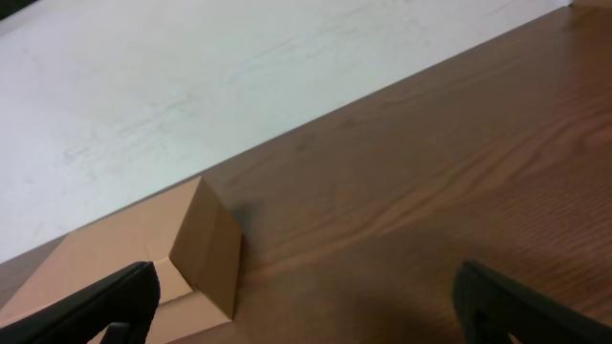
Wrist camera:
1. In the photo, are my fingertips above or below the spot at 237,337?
In the photo, the fingertips are above the spot at 237,337.
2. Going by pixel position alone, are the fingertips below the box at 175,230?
Yes.
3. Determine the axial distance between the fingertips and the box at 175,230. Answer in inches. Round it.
Still 6 in.
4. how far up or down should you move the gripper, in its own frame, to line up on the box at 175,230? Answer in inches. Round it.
Move the gripper 4 in down.
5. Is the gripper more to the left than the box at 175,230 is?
No.
